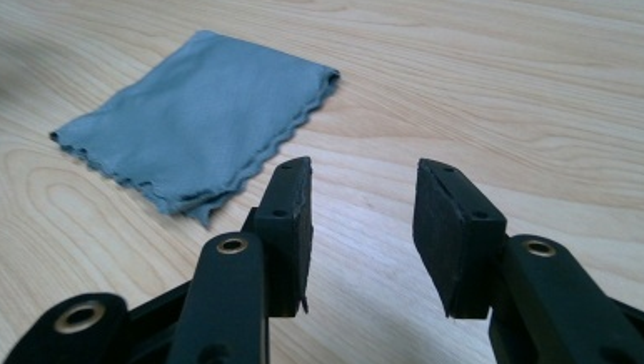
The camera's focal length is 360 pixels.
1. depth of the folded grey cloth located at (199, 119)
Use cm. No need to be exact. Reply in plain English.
Looking through the camera, the folded grey cloth located at (199, 119) is about 21 centimetres away.
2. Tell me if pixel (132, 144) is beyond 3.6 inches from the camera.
Yes
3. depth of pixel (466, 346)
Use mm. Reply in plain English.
The camera is separated from pixel (466, 346) by 119 millimetres.
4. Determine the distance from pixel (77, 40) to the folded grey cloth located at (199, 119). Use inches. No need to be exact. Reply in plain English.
Straight-line distance, pixel (77, 40) to the folded grey cloth located at (199, 119): 7 inches.
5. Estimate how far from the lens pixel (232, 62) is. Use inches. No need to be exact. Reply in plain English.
Seen from the camera, pixel (232, 62) lies at a depth of 10 inches.
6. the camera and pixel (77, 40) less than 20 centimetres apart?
No
